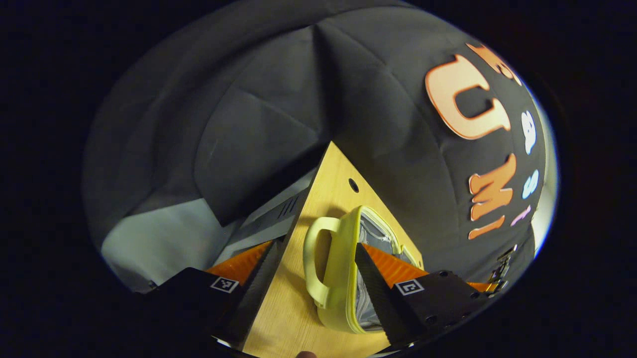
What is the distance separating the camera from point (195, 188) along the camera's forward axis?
0.643 meters

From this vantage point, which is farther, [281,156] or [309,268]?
[281,156]

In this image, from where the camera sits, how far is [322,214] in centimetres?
31.8

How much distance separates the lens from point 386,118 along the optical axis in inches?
18.25

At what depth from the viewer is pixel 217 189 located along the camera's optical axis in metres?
0.648

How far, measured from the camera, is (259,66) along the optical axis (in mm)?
340

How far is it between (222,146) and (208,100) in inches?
8.37

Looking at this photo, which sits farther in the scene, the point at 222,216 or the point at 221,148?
the point at 222,216

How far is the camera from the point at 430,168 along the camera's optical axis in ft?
1.563

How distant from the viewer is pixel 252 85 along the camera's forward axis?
1.265 feet

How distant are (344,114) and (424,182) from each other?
41.5cm

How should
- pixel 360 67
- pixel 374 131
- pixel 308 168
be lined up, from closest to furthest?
pixel 360 67
pixel 374 131
pixel 308 168

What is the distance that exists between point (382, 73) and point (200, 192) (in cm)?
98.7

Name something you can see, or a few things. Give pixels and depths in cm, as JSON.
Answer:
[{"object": "suitcase handle", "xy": [310, 261], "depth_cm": 15.5}]

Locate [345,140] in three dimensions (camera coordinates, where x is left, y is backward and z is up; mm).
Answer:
(-107, -595, 183)

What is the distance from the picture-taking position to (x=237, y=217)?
80.2cm

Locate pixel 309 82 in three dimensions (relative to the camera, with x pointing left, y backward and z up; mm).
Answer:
(26, -422, 367)

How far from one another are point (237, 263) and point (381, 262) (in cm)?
10.8
